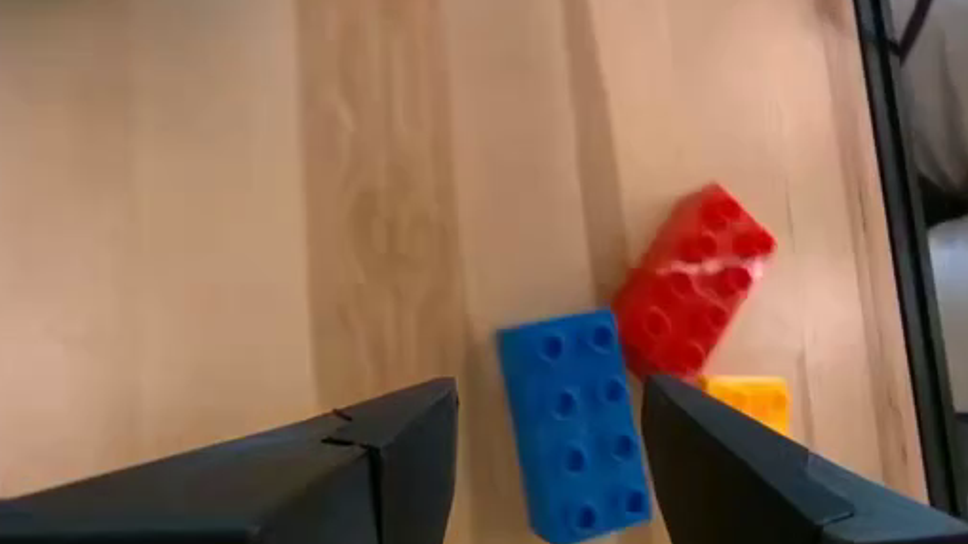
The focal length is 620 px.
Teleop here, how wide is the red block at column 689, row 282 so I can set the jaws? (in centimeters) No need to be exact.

Roughly 3cm.

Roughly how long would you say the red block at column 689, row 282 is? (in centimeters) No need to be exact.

I'd say 7cm.

